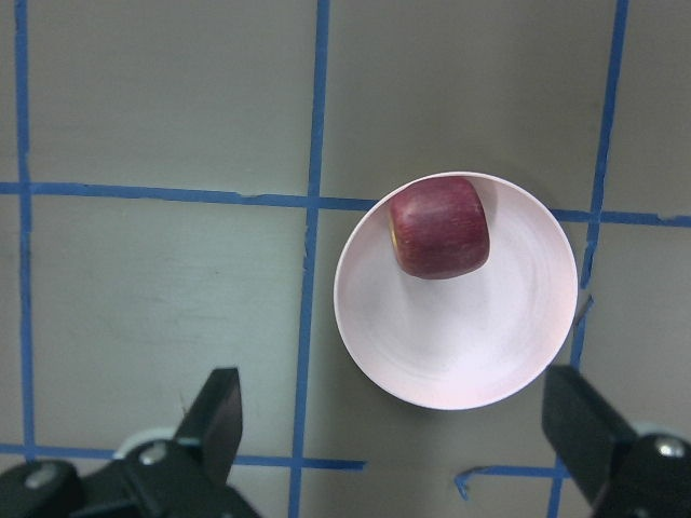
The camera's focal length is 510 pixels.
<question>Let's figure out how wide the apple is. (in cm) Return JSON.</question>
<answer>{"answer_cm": 6.6}</answer>
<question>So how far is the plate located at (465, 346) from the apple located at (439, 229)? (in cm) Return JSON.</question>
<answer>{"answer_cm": 13.8}</answer>
